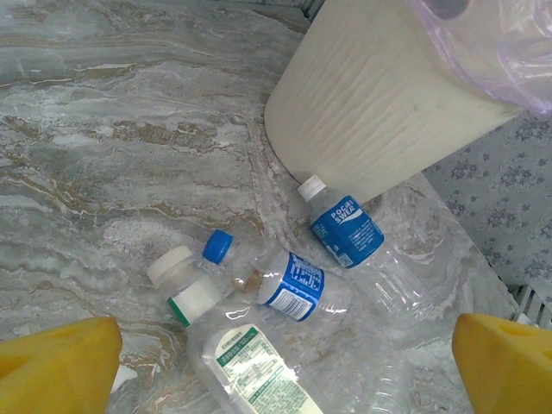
If I stand where the camera is, which way do I move my hand to go from the blue cap at (217, 246) to the white cap at (313, 185), left or right?
=> right
To drag a selection box from the center of the blue-capped bottle at (280, 279) to the center of the white cap at (313, 185) in top-origin pixel coordinates, would the y displacement be negative or positive?
=> negative
